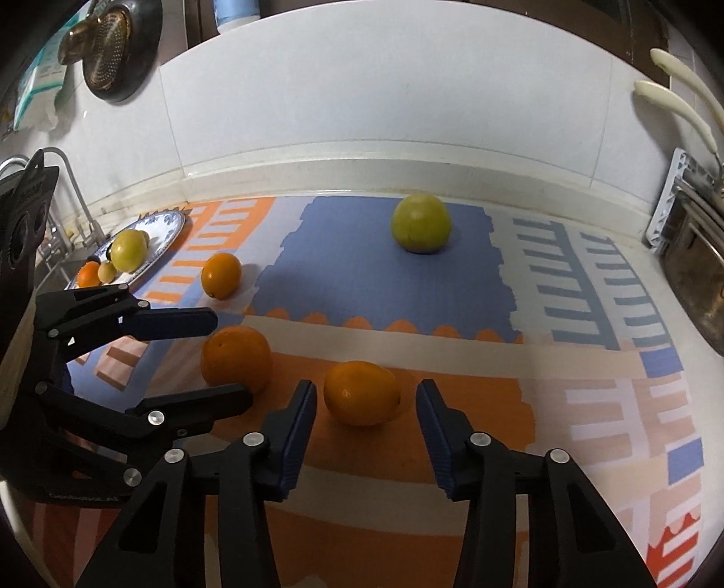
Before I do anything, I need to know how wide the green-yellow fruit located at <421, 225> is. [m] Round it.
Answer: 0.05
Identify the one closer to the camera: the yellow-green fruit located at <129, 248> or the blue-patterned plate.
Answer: yellow-green fruit
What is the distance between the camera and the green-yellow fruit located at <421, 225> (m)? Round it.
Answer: 0.20
